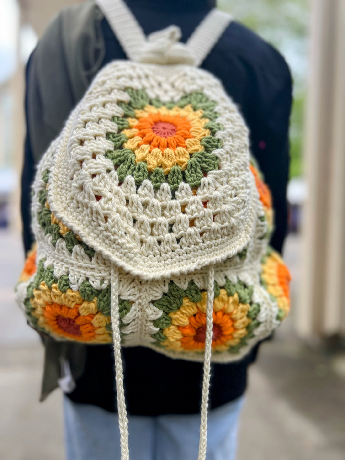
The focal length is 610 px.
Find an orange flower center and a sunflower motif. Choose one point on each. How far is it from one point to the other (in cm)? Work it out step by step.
Orange flower center: at (163, 131), depth ≈ 82.0 cm
Sunflower motif: at (165, 140), depth ≈ 81.3 cm
Difference in the image plane ≈ 1.3 cm
Depth difference = 82.0 - 81.3 = 0.7 cm
Straight-line distance = sqrt(difference in the image plane^2 + depth difference^2) = sqrt(1.3^2 + 0.7^2) = 1.5 cm
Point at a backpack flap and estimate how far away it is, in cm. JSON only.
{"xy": [156, 171], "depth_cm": 79.3}
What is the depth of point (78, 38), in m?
0.910
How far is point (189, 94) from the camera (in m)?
0.864
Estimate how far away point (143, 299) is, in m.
0.794
